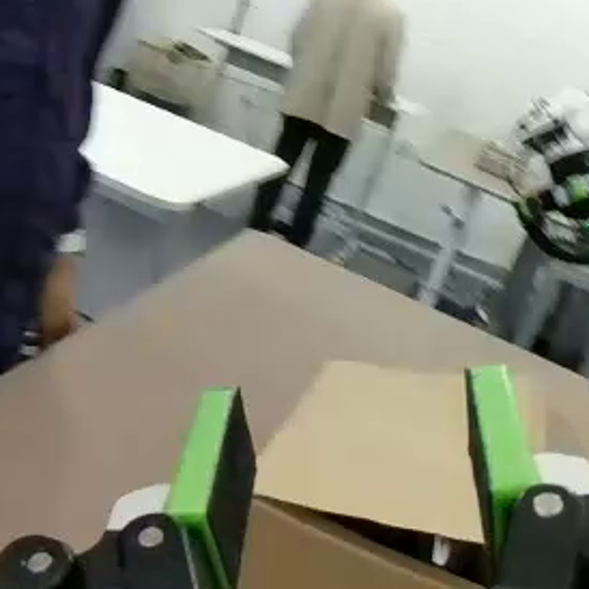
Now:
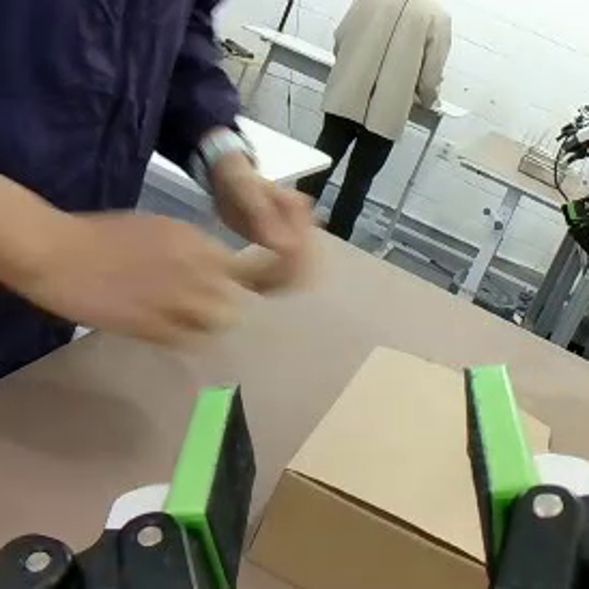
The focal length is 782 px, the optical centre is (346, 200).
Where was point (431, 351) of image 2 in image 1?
[388, 357]
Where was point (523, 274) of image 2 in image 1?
[487, 269]
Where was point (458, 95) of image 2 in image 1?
[415, 93]
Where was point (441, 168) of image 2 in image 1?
[401, 166]
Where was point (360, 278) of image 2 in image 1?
[319, 283]
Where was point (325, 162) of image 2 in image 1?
[281, 167]
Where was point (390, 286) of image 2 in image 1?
[348, 292]
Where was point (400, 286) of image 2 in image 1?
[359, 292]
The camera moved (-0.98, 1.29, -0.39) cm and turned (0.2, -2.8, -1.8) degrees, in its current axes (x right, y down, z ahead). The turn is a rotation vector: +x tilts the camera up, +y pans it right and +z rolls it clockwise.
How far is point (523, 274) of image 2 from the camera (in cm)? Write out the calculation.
In image 1: (487, 269)
Lens distortion: small
Corrected for the turn = (487, 269) rotated by (-0.2, 2.8, 1.8) degrees = (525, 278)
Shift in y = 278 - 274 = 4 px, too small to triangulate
Depth ~ 401.3 cm
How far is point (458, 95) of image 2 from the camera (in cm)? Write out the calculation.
In image 1: (415, 93)
Lens distortion: small
Corrected for the turn = (415, 93) rotated by (-0.2, 2.8, 1.8) degrees = (457, 98)
Shift in y = 98 - 95 = 3 px, too small to triangulate
Depth ~ 435.0 cm
